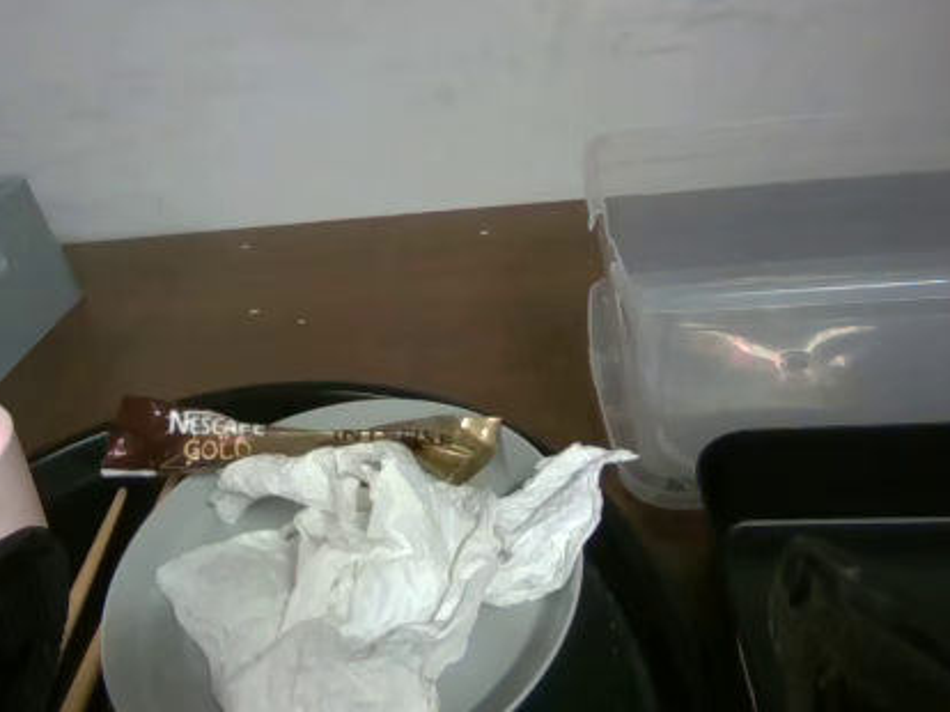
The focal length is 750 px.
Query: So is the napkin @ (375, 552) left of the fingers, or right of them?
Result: left
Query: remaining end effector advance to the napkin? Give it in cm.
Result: 16.7 centimetres
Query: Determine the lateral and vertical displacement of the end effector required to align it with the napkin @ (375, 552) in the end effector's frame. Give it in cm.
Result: left 1.8 centimetres / down 15.6 centimetres
